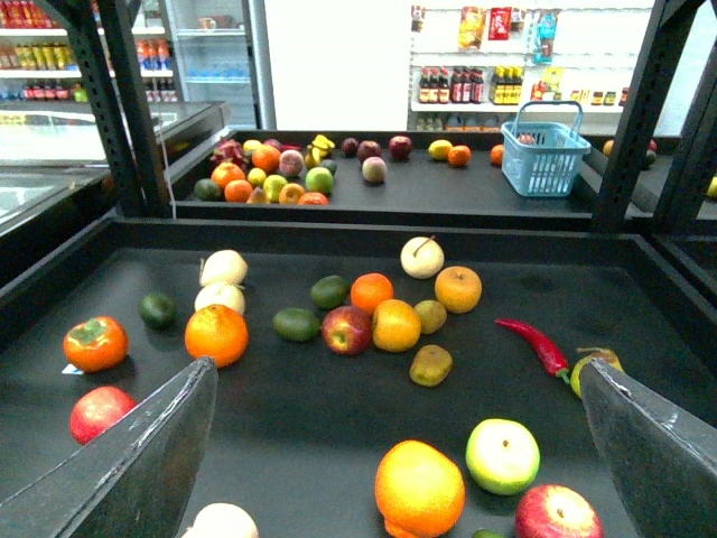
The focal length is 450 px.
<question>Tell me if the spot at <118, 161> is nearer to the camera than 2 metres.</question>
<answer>yes</answer>
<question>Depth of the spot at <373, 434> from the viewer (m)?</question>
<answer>It's 0.604 metres away.</answer>
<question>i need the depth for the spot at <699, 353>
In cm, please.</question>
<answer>It's 73.3 centimetres away.</answer>
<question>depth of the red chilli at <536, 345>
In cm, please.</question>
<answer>Maybe 73.6 centimetres.</answer>
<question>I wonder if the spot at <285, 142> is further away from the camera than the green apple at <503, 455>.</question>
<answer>yes</answer>
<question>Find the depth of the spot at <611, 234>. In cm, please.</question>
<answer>Roughly 97.8 centimetres.</answer>
